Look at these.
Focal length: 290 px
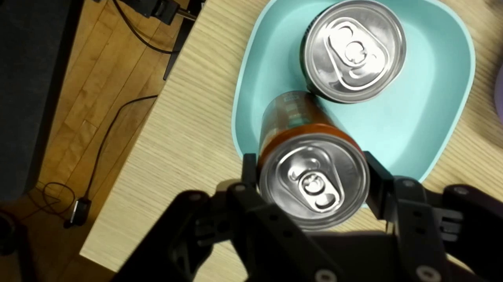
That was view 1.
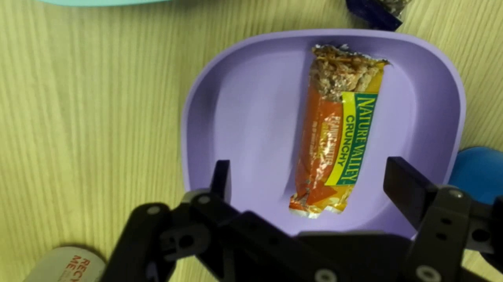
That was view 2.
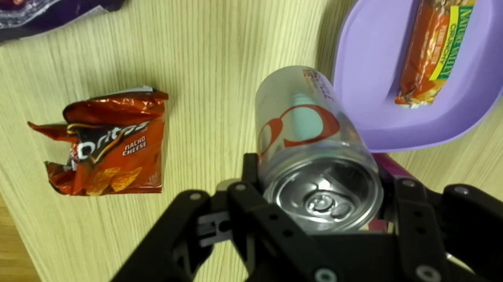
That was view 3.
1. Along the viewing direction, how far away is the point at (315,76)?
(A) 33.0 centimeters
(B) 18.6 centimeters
(B) 18.6 centimeters
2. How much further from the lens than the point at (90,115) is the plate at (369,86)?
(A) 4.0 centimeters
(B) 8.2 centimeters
(B) 8.2 centimeters
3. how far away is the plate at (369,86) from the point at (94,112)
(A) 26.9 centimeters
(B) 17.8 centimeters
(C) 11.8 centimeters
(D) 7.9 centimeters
(A) 26.9 centimeters
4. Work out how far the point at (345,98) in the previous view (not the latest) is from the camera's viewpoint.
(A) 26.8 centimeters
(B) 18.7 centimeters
(B) 18.7 centimeters
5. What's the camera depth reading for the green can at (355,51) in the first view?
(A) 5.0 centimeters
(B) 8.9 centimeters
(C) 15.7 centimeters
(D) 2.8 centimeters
(C) 15.7 centimeters
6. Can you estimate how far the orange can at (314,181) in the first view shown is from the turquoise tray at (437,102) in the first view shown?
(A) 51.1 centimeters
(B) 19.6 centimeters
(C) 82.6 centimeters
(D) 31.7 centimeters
(B) 19.6 centimeters
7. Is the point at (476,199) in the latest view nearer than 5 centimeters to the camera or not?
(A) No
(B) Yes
(A) No
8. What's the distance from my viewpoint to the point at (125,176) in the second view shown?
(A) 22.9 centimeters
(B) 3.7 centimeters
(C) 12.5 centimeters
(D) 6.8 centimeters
(A) 22.9 centimeters
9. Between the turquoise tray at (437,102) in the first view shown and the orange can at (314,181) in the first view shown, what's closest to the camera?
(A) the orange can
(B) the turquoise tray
(A) the orange can
